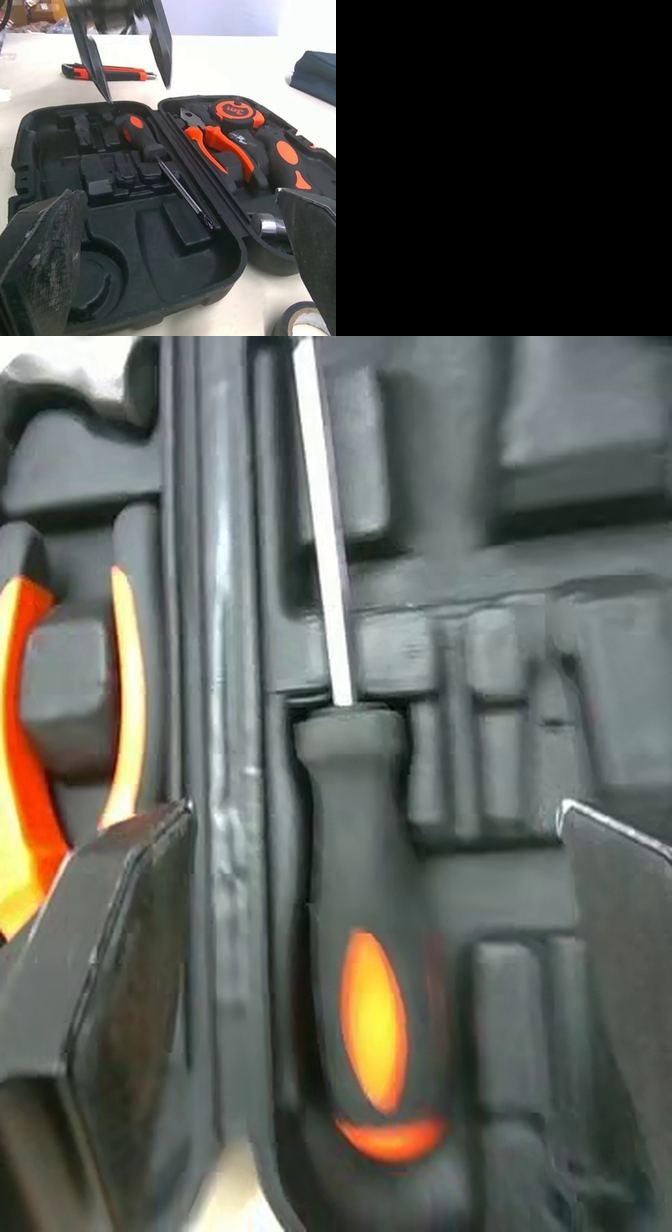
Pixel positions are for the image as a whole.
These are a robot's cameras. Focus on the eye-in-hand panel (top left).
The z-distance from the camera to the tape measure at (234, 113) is 33.2 cm.
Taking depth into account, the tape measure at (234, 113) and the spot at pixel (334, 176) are 13.0 cm apart.
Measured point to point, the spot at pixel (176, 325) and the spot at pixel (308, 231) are 11.5 cm apart.
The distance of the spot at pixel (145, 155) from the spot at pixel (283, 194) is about 17.2 cm.
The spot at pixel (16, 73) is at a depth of 43.2 cm.
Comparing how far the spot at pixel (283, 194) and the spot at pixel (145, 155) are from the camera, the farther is the spot at pixel (145, 155).
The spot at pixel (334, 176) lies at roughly 26.1 cm from the camera.
